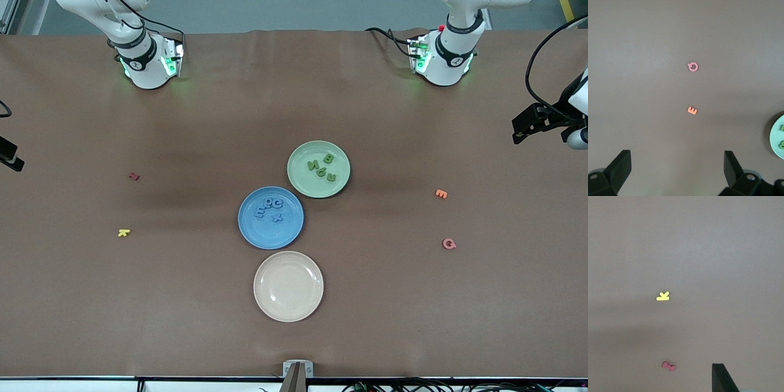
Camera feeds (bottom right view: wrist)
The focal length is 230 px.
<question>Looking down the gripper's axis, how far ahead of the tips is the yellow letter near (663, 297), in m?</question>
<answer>0.445 m</answer>
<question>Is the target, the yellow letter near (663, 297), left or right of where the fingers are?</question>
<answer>Right</answer>
